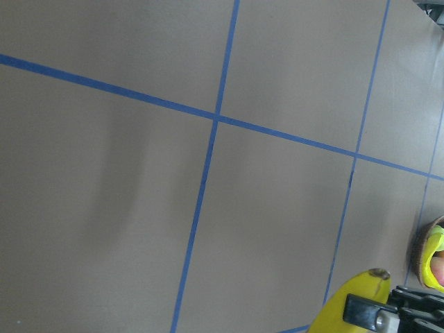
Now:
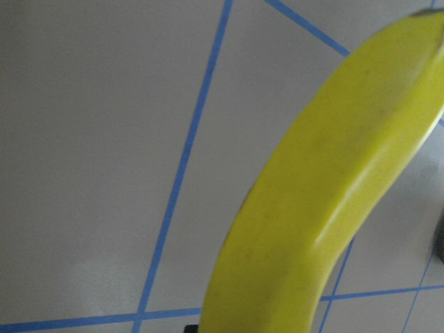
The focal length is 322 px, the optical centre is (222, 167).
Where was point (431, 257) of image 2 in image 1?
[409, 275]
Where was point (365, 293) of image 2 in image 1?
hidden
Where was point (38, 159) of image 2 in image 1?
[96, 267]
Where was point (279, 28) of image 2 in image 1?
[248, 139]
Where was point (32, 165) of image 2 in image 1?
[92, 271]
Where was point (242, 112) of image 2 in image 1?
[229, 202]
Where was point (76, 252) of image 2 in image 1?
[124, 323]
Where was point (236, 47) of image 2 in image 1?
[219, 161]
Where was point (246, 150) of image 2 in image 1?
[235, 227]
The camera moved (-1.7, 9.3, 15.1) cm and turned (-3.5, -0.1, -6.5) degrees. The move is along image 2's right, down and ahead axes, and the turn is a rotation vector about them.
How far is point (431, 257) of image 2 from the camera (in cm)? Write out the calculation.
Same point in image 1: (409, 275)
Lens distortion: small
Corrected for the turn = (409, 275) rotated by (3.5, 0.1, 6.5) degrees = (394, 274)
Parallax in x = 394 - 431 = -37 px
Pixels from centre = 394 - 222 = 172 px
Depth = (focal length * move right - pixels from centre * move ahead) / parallax = (322 * (-1.7) - 172 * 15.1) / (-37) = (-547.4 - 2597.2) / (-37) = -3144.6 / (-37) = 85.0 cm
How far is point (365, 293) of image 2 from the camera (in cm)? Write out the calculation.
Same point in image 1: hidden, so can't triangulate
Depth by eye ≈ 69.0 cm
